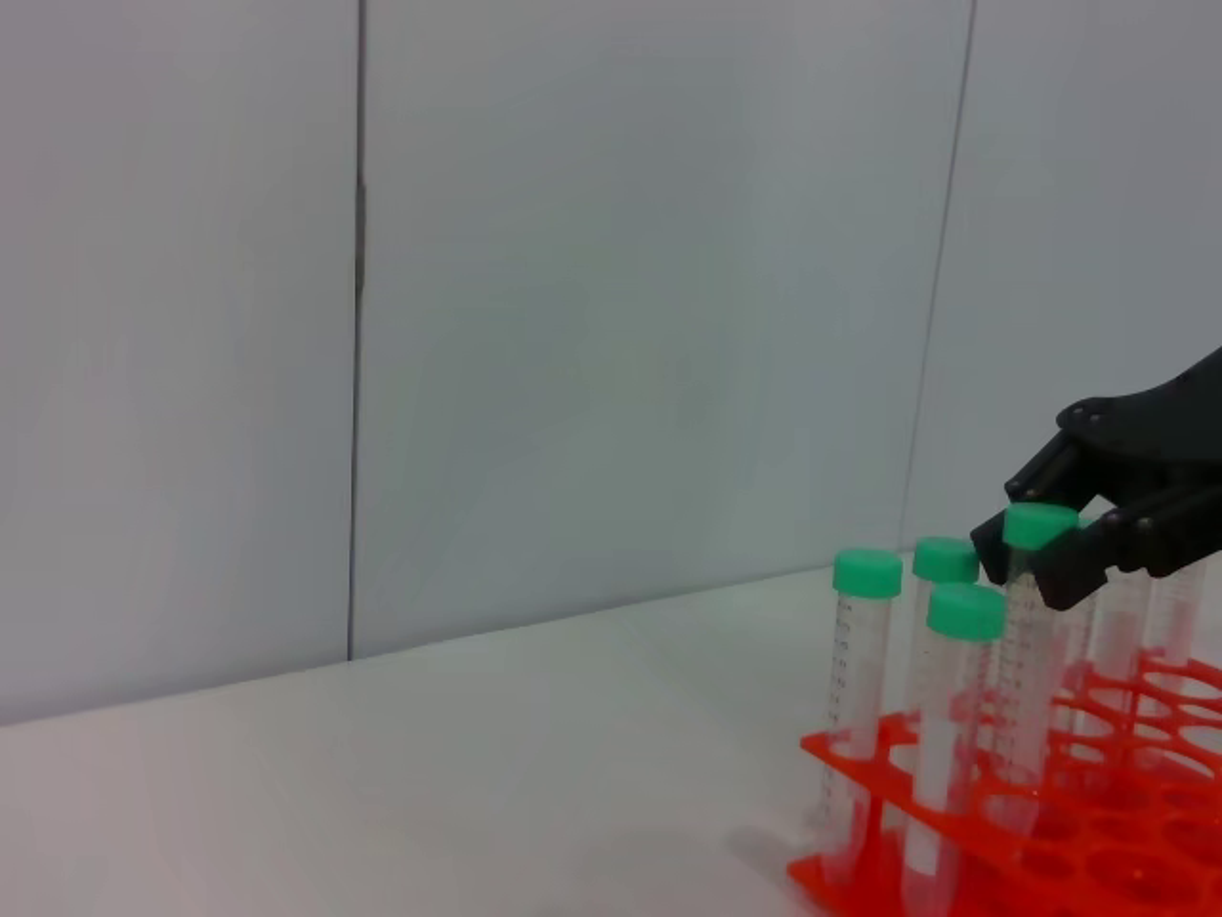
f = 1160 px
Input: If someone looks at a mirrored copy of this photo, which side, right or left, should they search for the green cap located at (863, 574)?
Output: left
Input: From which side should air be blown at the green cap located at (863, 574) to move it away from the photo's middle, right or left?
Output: left
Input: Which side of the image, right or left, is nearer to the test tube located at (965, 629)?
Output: right
